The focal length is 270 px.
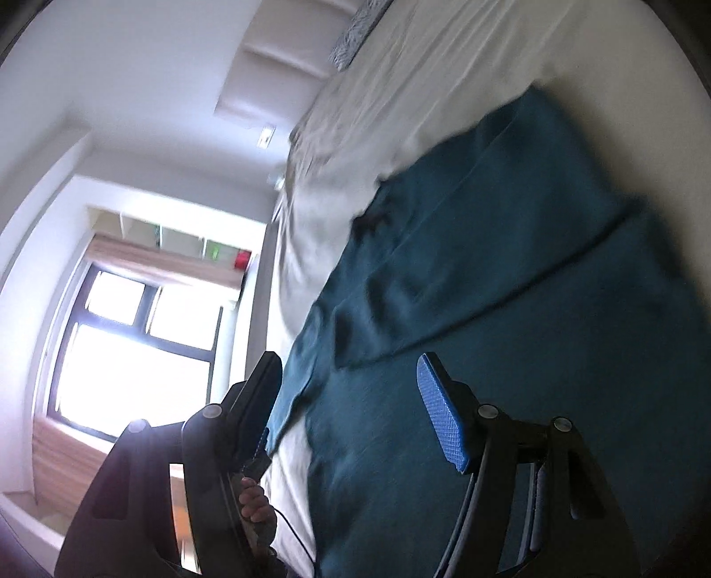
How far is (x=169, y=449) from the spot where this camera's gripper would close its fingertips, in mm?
91

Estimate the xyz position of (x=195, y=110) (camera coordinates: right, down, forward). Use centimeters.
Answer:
(-124.2, -141.9, 160.6)

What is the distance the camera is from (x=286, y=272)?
2.743 feet

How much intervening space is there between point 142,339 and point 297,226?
2.39 meters

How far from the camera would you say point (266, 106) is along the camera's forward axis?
5.040 feet

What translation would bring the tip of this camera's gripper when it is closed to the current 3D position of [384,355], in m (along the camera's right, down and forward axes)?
(0.039, 0.045, 0.190)

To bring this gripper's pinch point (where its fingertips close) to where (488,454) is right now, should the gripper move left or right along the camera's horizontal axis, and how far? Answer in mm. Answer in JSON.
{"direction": "right", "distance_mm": 35}

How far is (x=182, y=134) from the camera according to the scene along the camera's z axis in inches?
69.45

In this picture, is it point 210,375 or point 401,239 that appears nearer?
point 401,239

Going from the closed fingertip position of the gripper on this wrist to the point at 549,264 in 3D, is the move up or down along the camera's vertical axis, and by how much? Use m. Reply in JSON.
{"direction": "up", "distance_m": 0.053}

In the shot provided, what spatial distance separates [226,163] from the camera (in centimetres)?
210.8

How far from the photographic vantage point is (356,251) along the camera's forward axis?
0.44 metres

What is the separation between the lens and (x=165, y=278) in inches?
91.72

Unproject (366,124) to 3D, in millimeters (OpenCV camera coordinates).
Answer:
(40, -403, 599)

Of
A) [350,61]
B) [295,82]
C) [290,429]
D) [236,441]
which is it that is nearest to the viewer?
[236,441]

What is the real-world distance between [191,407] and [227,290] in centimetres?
124.3

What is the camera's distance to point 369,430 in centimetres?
30.3

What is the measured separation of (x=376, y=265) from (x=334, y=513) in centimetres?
37.4

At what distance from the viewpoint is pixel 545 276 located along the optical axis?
0.553 ft

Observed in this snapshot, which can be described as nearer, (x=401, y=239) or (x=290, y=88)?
(x=401, y=239)

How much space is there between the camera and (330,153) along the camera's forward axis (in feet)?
2.69

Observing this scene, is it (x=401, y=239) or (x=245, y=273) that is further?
(x=245, y=273)

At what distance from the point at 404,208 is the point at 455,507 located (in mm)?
347

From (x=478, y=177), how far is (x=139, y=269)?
2979 millimetres

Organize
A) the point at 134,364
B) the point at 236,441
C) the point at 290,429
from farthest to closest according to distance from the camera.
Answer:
1. the point at 134,364
2. the point at 290,429
3. the point at 236,441

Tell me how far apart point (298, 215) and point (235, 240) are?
5.416 feet

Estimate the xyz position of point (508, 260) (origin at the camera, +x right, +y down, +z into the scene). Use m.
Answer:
(0.131, -0.022, 0.201)
